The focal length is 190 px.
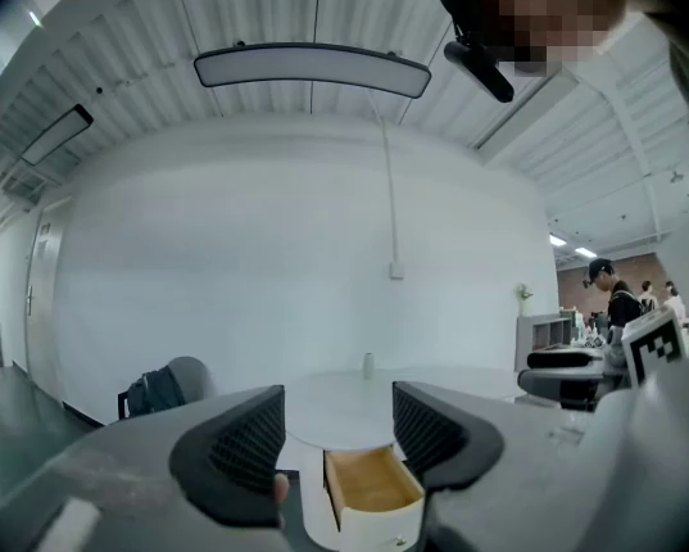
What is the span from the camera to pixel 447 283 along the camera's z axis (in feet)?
3.804

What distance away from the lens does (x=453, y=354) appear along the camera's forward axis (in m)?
1.097

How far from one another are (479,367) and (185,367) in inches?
72.50

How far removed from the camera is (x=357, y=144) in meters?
1.202

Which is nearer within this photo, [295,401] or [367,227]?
[295,401]

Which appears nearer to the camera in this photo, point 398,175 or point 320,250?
point 320,250

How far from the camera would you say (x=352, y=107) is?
3.855 feet

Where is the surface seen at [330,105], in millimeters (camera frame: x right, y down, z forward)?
(-86, -1251, 1158)

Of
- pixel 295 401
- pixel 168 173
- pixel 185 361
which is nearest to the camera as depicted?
pixel 295 401

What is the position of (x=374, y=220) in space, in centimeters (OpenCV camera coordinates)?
(17.8, -33.5, 113.3)

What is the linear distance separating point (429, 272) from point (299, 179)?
3.209 ft

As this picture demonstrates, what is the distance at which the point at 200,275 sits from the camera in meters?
0.916

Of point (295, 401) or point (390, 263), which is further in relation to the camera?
point (390, 263)

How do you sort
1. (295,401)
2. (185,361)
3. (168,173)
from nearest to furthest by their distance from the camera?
(295,401), (185,361), (168,173)

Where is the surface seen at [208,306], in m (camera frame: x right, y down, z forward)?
(-0.741, 0.160, 0.901)

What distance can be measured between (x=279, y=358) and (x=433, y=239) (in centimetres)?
116.7

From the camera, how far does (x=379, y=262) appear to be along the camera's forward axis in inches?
43.24

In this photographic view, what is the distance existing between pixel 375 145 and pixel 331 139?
0.308 meters

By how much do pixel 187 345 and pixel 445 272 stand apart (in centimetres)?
161.1

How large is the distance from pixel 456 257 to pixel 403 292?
1.543 feet

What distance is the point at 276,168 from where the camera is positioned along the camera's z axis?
107.7 centimetres

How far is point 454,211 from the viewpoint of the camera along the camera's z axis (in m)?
1.258

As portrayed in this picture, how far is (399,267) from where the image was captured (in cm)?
108.9
